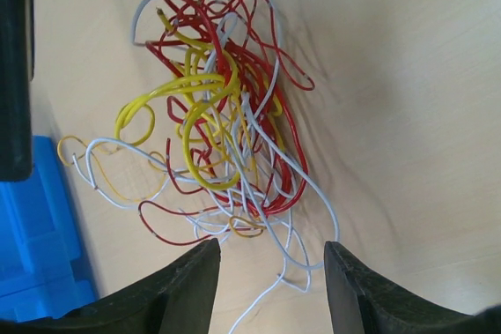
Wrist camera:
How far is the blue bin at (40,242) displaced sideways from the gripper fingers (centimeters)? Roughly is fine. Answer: Left by 21 cm.
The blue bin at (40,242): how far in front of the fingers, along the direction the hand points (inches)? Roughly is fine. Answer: About 3 in.
